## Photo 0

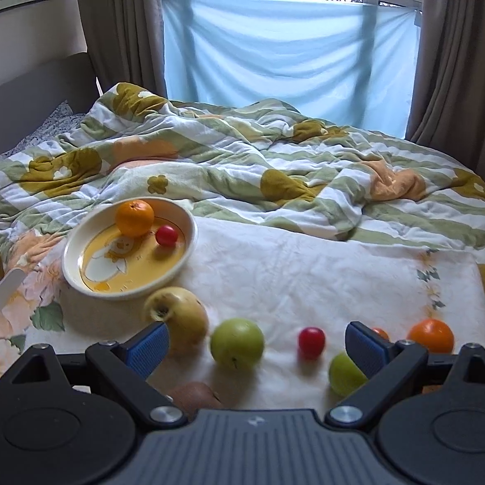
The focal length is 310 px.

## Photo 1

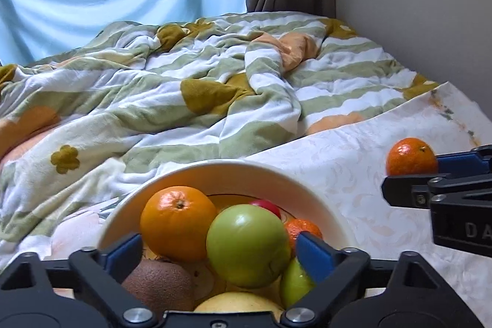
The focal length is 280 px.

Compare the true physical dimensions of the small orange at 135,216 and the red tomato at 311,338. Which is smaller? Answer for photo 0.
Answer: the red tomato
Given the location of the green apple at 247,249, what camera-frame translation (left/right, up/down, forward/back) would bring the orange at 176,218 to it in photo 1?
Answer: right: 44 mm / down: 13 mm / back: 28 mm
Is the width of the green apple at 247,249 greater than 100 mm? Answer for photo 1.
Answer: no
